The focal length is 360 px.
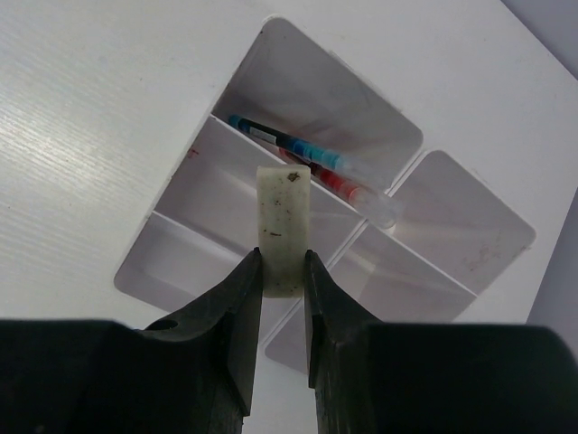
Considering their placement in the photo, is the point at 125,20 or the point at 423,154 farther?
the point at 125,20

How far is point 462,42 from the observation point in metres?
0.350

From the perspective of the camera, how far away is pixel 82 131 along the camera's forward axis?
9.31 inches

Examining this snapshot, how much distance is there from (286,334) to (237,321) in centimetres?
15.5

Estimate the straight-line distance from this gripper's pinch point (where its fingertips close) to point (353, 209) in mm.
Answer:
54

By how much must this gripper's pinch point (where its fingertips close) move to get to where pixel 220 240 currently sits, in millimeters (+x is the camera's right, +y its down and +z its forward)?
(-53, 1, 123)

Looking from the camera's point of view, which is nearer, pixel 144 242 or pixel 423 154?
pixel 423 154

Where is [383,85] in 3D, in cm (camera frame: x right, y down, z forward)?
(7.8, -11.6, 31.9)

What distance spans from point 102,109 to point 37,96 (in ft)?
0.124

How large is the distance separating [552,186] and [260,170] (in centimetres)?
41.5

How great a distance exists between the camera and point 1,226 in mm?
223

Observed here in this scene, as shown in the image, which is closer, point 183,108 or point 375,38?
point 183,108

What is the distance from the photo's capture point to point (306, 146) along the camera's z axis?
0.206 metres

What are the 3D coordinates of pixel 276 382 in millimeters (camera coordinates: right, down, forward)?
(-17, 141, 296)

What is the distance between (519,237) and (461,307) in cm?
5.6

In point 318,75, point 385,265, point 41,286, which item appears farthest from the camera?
point 385,265

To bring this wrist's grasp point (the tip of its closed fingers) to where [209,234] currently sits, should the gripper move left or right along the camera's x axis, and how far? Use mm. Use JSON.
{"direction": "left", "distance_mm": 61}

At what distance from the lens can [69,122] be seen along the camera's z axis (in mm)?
233

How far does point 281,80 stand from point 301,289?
11.4 cm

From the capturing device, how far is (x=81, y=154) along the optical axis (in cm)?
23.7

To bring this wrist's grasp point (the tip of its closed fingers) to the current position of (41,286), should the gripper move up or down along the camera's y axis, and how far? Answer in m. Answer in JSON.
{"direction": "down", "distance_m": 0.028}

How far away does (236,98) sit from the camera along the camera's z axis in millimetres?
247

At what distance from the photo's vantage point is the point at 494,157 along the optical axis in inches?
14.67

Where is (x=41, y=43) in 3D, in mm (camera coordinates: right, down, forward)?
(-165, -110, 226)

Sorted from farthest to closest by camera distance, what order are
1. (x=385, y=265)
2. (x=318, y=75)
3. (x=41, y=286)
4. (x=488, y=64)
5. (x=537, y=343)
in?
1. (x=488, y=64)
2. (x=385, y=265)
3. (x=41, y=286)
4. (x=318, y=75)
5. (x=537, y=343)

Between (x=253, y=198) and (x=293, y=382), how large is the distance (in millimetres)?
160

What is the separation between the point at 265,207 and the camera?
0.448 ft
